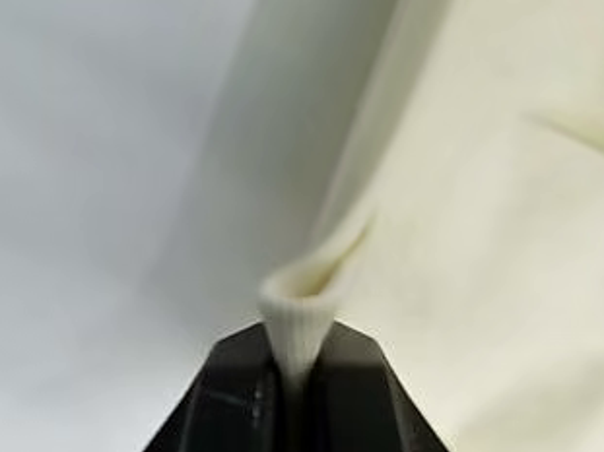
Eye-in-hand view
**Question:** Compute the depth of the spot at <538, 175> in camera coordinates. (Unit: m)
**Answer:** 0.121 m

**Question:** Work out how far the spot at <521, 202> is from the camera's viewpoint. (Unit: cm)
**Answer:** 12.0 cm

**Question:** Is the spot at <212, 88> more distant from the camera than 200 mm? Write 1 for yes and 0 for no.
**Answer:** 0

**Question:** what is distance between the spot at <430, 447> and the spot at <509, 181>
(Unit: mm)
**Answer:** 70 mm

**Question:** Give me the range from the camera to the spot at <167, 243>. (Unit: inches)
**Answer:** 4.3 in

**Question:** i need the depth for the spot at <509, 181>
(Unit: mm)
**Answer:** 119 mm

